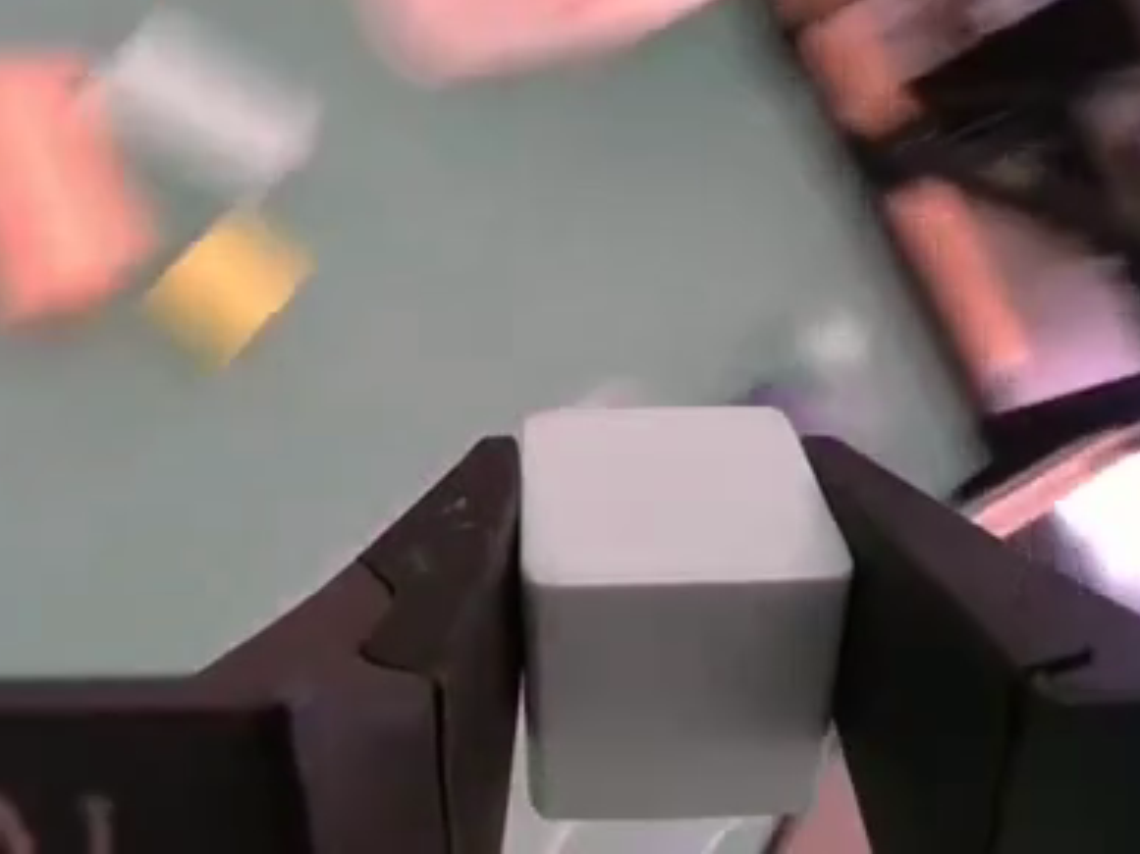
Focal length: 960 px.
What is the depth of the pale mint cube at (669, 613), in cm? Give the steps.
True size ≈ 2.9 cm
Endpoints: (525, 613), (843, 613)
Apparent size = 843 − 525 = 318 px
Distance from the camera = focal length × true size ÷ apparent size = 960 × 2.9 ÷ 318 = 8.8 cm
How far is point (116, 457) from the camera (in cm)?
26.6
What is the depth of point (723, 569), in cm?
8.5
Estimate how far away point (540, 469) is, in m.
0.098
